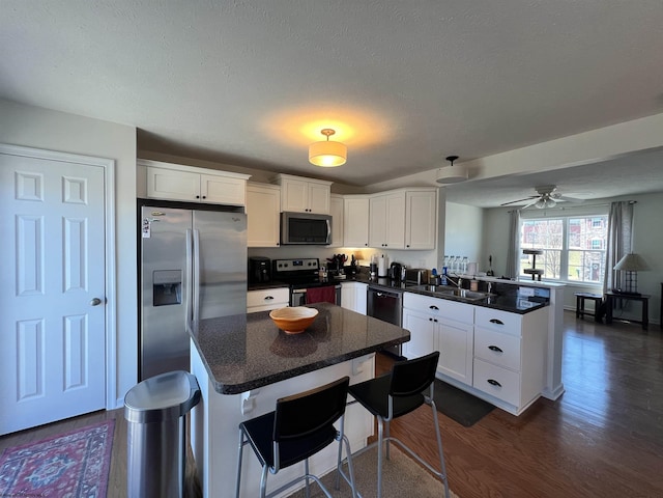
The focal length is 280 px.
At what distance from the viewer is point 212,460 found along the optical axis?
1.32 meters

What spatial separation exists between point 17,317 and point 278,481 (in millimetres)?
2193

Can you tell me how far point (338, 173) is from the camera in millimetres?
3961

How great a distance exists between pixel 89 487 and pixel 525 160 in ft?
13.8

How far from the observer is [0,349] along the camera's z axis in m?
1.98

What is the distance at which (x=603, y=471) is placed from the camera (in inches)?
70.0

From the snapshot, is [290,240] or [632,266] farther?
[632,266]

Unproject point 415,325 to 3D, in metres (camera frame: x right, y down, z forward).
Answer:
(0.96, 0.87, 3.18)

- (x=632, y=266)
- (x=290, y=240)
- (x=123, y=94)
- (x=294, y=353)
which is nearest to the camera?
(x=294, y=353)

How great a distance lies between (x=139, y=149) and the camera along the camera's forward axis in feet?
9.66

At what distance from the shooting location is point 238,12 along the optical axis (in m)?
1.18

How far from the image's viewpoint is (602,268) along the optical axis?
5871mm

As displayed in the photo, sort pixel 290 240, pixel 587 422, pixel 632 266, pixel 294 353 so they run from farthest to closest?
pixel 632 266 > pixel 290 240 > pixel 587 422 > pixel 294 353

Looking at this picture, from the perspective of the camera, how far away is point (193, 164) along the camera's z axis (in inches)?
131

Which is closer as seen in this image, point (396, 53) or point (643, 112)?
point (396, 53)

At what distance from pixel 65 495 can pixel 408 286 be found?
3.22 metres

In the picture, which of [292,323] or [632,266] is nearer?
[292,323]

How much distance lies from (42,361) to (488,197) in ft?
22.6

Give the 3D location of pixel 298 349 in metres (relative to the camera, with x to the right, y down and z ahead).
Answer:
(-0.17, 0.51, 1.41)

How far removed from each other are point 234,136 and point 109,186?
110 cm

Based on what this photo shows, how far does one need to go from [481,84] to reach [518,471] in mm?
2427

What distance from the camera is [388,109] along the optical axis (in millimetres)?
2023

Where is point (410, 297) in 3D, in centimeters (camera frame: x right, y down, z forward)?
(92, 56, 323)
